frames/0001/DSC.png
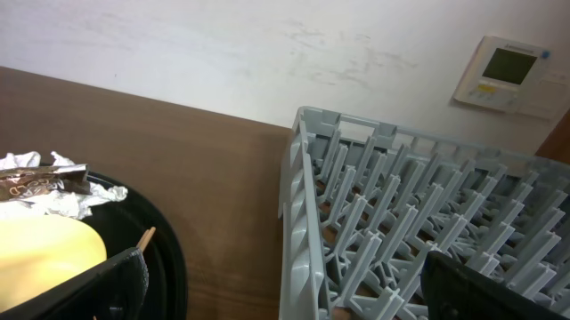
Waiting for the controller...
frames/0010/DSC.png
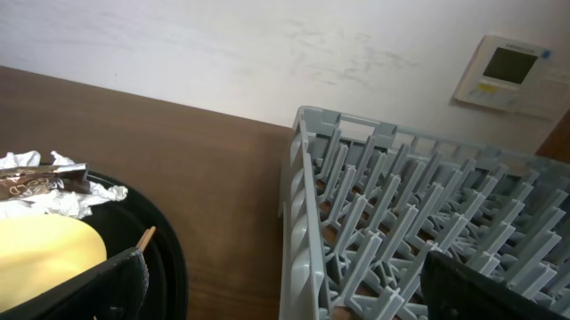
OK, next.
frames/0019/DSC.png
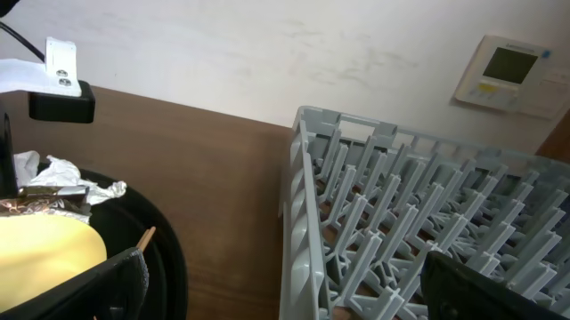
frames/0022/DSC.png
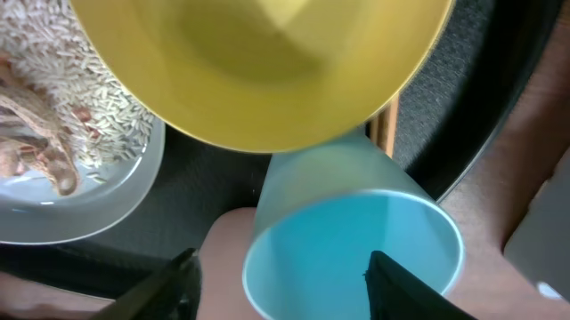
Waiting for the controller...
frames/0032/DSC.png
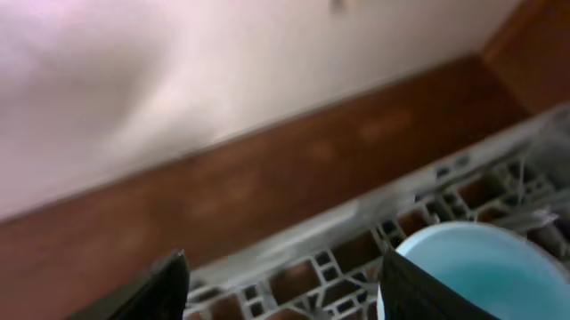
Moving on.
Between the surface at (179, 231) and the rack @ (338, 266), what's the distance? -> That's roughly 6.0 inches.
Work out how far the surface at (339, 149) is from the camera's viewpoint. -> It's roughly 12.3 inches from the lens.
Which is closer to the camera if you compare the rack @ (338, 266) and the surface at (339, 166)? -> Pretty sure it's the rack @ (338, 266).
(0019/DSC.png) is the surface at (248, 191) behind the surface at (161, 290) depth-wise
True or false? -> True.
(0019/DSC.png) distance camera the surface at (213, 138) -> Maybe 20.2 inches.
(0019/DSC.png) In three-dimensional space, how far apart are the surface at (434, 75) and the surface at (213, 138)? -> I'd say 17.3 inches.
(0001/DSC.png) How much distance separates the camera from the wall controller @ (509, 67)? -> 21.2 inches from the camera.
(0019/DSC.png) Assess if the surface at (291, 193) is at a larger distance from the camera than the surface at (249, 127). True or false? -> False.
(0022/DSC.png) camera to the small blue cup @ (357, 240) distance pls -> It's 5.9 inches away.
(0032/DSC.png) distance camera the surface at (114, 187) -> Its depth is about 11.6 inches.
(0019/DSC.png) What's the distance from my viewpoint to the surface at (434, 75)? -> I'd say 22.1 inches.
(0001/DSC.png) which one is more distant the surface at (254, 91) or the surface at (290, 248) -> Looks like the surface at (254, 91).
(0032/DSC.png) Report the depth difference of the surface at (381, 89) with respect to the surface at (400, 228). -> Roughly 3.1 inches farther from the camera.
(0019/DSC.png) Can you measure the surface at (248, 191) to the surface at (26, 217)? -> roughly 9.2 inches
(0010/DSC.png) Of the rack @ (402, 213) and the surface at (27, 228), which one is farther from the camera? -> The rack @ (402, 213) is more distant.
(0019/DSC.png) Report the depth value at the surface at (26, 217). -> About 9.1 inches from the camera.
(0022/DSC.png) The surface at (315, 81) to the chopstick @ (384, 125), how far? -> 1.8 inches
